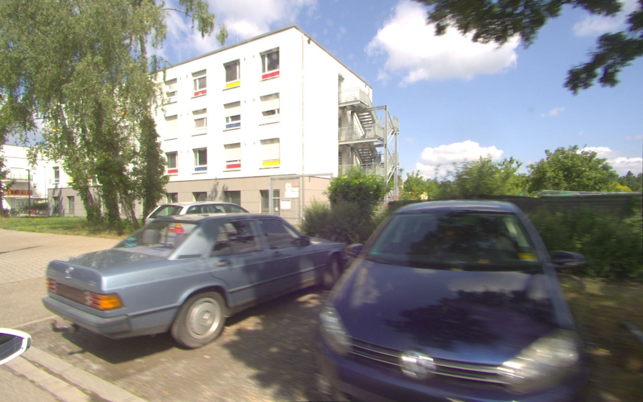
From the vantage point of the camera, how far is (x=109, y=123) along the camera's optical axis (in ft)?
37.4

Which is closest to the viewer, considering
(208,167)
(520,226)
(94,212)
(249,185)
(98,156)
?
(520,226)

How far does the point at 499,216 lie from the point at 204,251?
9.97ft

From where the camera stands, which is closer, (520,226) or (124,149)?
(520,226)

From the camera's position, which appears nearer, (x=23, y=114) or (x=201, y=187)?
(x=23, y=114)

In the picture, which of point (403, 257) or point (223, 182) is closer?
point (403, 257)

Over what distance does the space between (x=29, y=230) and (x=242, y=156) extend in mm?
11935

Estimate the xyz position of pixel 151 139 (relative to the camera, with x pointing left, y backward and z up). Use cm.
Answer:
(728, -1401, 278)

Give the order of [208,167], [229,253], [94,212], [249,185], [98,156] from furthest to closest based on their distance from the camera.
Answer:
1. [208,167]
2. [249,185]
3. [94,212]
4. [98,156]
5. [229,253]

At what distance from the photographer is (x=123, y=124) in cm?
1162

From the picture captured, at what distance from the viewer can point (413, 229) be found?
4.76 meters

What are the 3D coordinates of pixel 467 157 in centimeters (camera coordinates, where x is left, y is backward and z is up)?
(-386, -872, 126)

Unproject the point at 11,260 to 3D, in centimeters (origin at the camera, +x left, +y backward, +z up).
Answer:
(739, -783, -122)

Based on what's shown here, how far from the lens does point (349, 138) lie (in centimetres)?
2748

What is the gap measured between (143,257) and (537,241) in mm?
3580

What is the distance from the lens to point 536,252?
2633 mm

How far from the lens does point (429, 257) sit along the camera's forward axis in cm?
398

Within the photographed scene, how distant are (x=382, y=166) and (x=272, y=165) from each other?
988 cm

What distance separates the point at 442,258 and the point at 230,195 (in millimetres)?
21439

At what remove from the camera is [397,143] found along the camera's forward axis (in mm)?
27230

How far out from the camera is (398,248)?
4063 millimetres

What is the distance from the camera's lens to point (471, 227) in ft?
15.0

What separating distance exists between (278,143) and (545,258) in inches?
789
